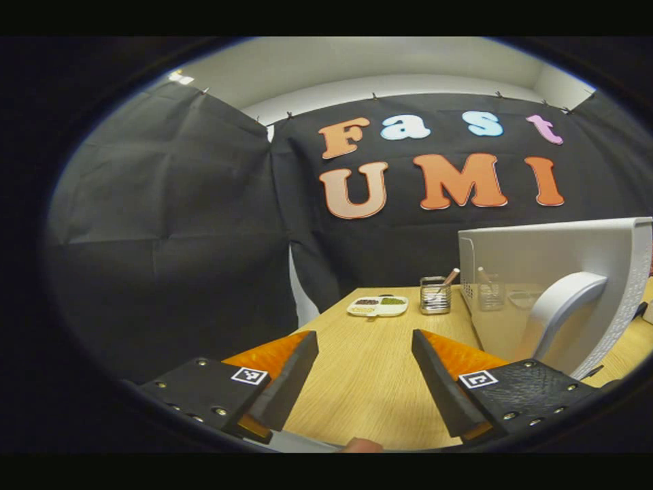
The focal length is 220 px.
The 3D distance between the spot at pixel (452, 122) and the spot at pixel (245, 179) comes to 111 centimetres.
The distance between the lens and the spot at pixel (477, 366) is 7 centimetres.
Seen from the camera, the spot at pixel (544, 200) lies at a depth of 57 centimetres.
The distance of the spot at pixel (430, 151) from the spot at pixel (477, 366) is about 102 centimetres.
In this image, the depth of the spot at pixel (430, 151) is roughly 83 centimetres.
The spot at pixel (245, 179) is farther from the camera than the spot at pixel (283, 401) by 93 centimetres.
